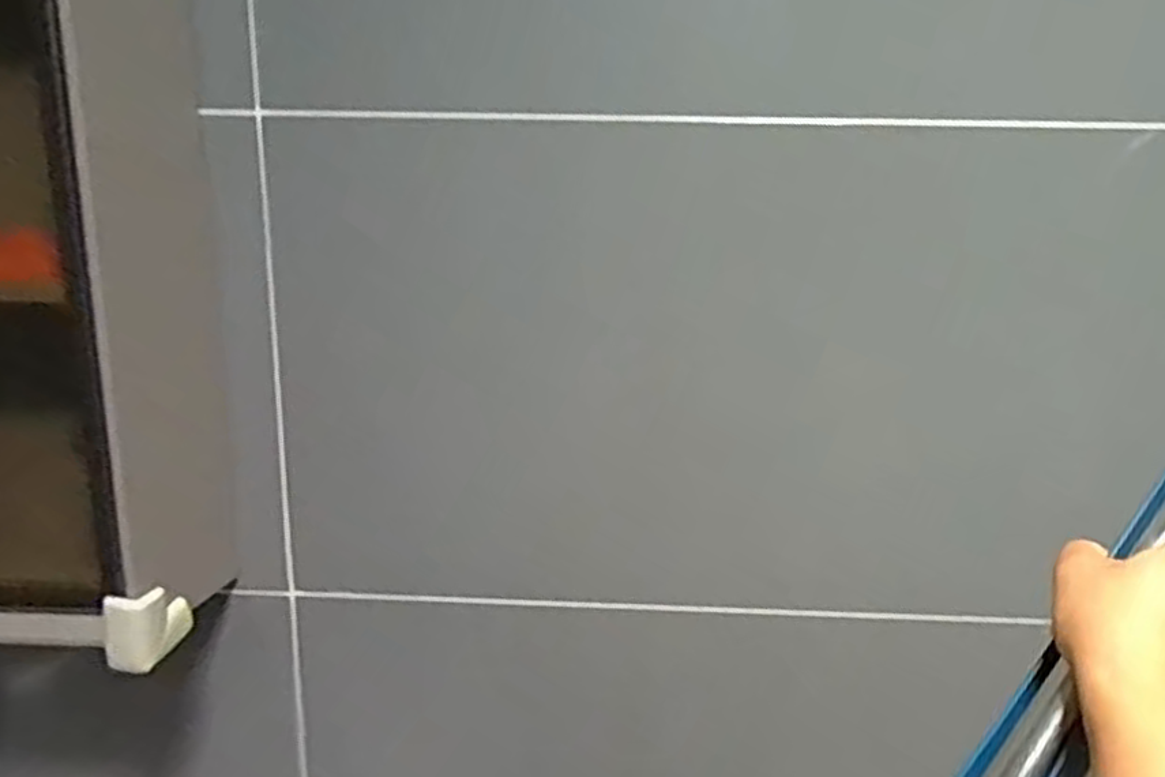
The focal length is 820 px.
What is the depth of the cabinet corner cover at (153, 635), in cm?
60.0
